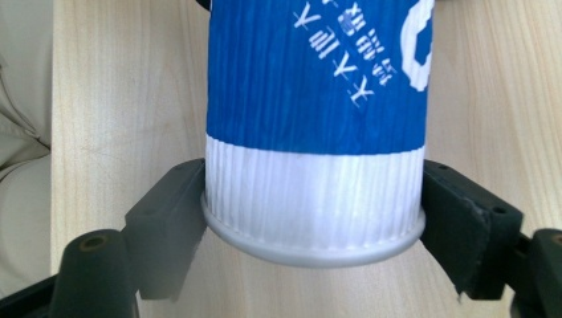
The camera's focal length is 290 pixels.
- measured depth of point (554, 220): 18 centimetres
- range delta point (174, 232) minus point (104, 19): -12 centimetres
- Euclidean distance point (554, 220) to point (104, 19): 31 centimetres
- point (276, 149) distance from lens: 6 centimetres
